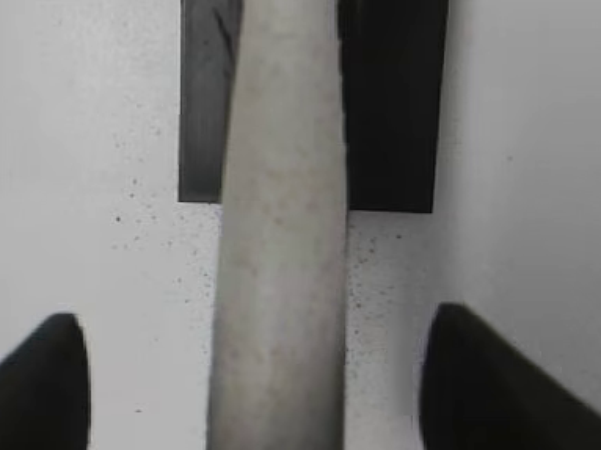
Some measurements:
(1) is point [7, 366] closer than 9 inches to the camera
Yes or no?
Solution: yes
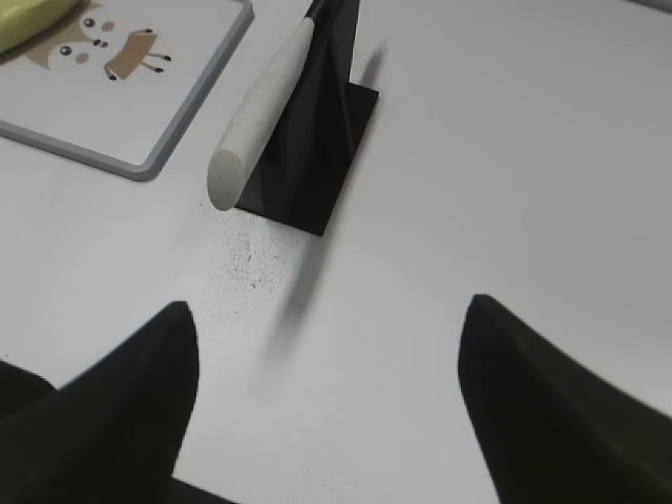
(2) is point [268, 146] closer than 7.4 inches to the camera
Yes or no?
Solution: no
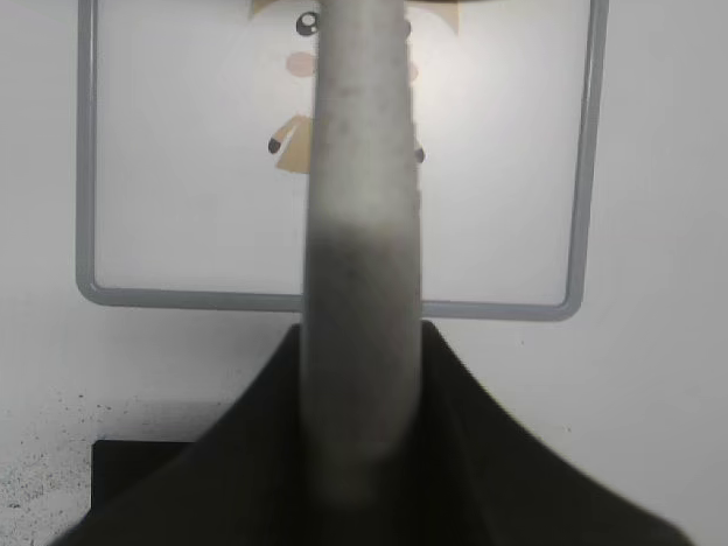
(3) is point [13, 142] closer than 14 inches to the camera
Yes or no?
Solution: yes
